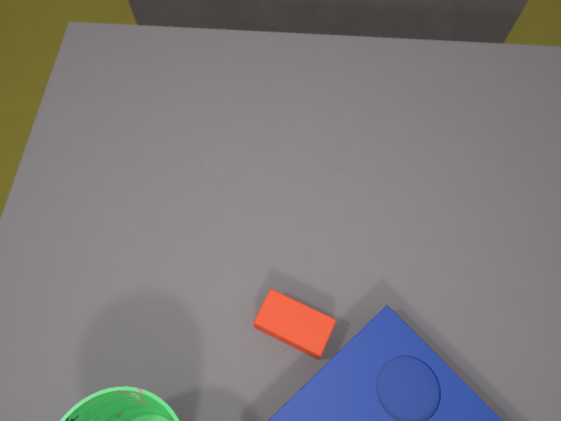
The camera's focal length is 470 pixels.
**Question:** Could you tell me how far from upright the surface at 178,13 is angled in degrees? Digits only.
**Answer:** 0

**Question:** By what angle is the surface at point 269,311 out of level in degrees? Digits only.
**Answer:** 0

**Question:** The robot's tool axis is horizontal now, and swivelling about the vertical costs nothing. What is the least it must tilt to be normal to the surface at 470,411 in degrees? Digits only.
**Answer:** 90

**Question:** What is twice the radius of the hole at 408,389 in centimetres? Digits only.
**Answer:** 4.7

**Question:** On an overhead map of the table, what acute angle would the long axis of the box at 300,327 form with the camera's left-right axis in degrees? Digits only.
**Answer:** 26

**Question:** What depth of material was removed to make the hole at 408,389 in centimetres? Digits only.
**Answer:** 0.4

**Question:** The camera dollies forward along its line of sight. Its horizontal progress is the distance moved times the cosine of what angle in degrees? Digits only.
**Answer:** 65

